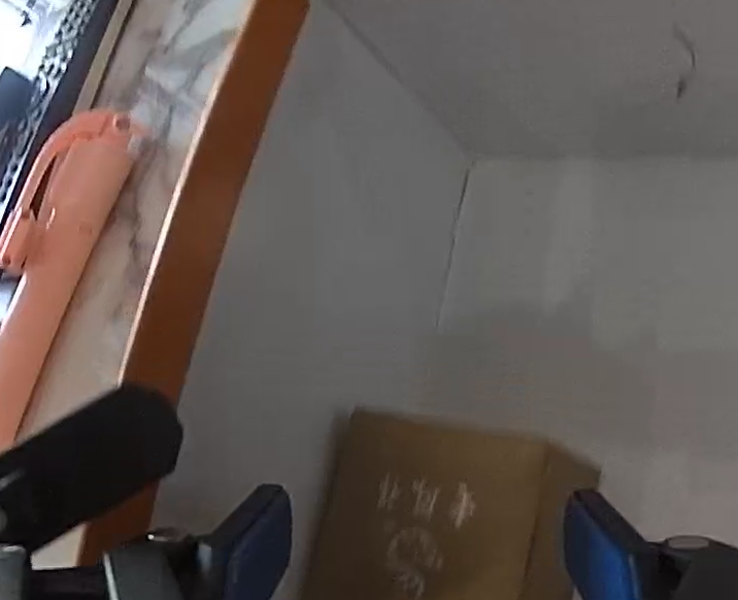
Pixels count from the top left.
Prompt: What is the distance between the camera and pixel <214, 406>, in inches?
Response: It's about 6.6 inches away.

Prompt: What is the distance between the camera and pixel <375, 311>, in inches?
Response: It's about 8.6 inches away.

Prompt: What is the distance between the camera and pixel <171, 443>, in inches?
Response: It's about 5.1 inches away.

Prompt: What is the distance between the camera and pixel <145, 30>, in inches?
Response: It's about 17.0 inches away.

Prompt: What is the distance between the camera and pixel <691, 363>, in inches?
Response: It's about 7.9 inches away.

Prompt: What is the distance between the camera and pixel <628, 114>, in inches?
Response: It's about 8.2 inches away.

